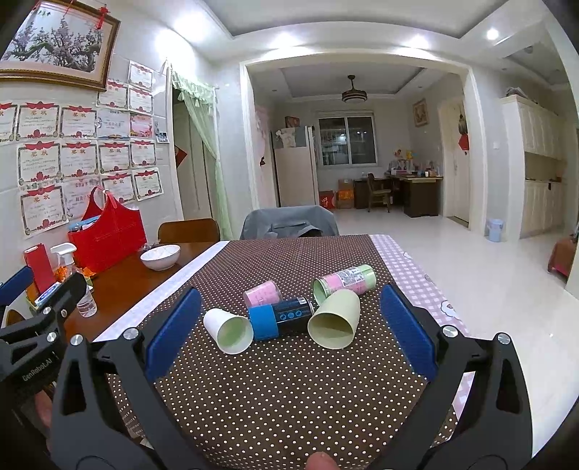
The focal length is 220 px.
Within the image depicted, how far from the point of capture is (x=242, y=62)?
2.220 meters

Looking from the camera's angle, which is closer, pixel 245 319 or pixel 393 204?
pixel 245 319

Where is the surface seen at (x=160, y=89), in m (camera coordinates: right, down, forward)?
(-1.032, -1.087, 1.343)

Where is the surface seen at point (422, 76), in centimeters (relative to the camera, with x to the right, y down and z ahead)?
(232.9, -257.3, 273.0)

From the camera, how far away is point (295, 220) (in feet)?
3.815

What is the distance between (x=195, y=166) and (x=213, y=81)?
1.116 meters

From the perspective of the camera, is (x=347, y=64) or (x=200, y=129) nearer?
(x=200, y=129)

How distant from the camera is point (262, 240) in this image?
938 mm

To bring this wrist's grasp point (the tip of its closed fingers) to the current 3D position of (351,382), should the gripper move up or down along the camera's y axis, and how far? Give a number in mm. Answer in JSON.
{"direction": "down", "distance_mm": 190}

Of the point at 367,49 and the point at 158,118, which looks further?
the point at 367,49

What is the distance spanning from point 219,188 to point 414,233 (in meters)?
2.697

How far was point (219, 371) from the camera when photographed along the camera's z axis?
28.6 cm

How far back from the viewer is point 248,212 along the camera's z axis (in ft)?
8.626

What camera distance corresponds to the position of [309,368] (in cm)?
29.0

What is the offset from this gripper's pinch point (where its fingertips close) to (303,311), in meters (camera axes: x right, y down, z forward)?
(0.024, 0.113, 0.233)

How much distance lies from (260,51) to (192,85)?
1.029 m

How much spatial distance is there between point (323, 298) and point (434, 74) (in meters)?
4.150

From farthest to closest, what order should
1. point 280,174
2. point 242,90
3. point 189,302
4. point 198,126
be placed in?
point 280,174 → point 242,90 → point 198,126 → point 189,302

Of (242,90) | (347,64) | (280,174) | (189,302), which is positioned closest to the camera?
(189,302)

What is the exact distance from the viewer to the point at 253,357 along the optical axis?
1.062 feet

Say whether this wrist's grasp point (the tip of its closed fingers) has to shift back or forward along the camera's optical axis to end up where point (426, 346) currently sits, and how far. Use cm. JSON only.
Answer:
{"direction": "back", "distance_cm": 6.8}

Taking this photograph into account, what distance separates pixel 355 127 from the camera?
15.575ft

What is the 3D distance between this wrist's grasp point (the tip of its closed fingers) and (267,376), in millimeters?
249

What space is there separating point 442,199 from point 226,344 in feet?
14.229

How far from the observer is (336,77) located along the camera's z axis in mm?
3408

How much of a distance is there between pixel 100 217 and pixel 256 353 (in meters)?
0.895

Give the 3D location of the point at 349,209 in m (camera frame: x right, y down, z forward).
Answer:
(1.340, -0.327, 4.759)
